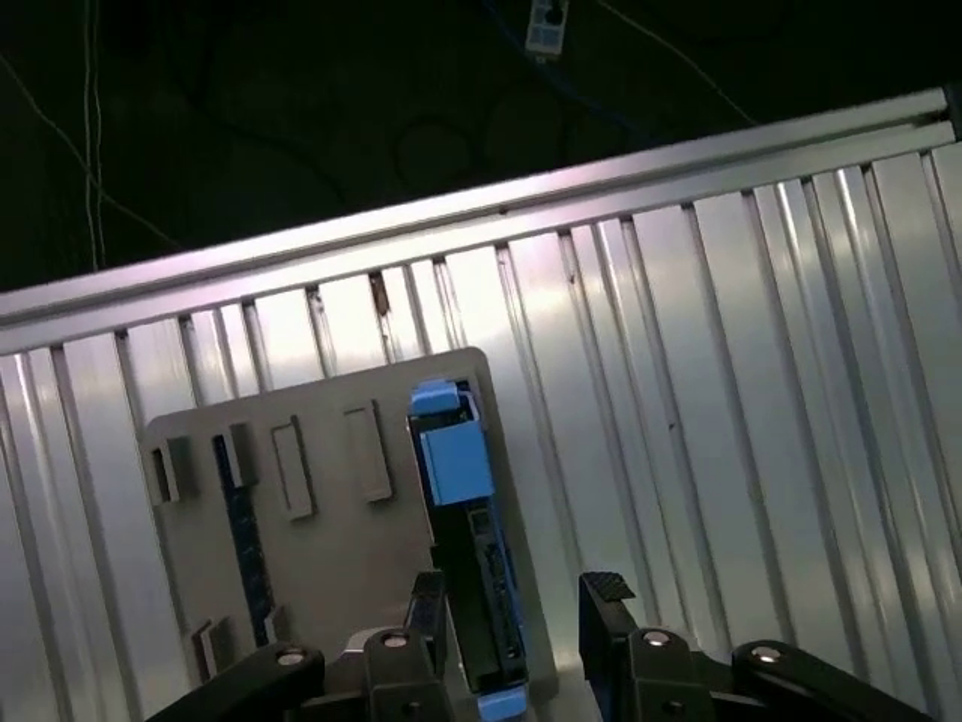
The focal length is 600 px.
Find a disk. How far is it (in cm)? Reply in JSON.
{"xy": [463, 519], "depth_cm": 20.9}
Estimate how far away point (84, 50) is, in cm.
119.9
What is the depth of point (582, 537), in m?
0.37
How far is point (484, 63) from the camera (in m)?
1.21
